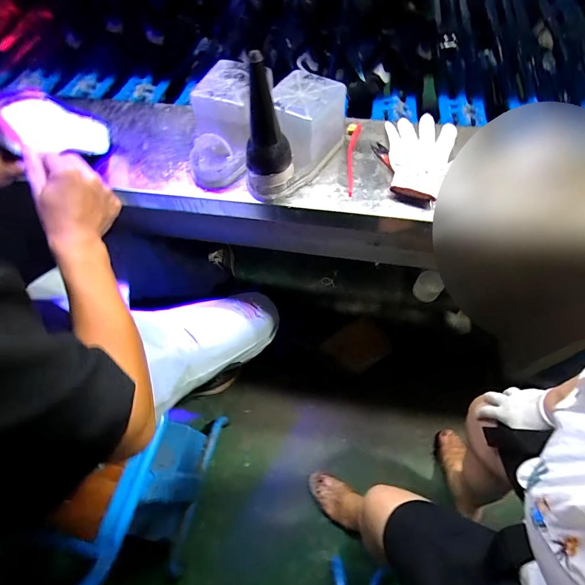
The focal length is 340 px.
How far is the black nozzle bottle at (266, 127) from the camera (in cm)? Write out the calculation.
Edges: (257, 50), (265, 202)
Real size ≈ 21.2 cm
Apparent size = √((265 - 257)² + (202 - 50)²) = 152 px
Distance = focal length × real size / apparent size = 340 × 21.2 / 152 = 47.4 cm
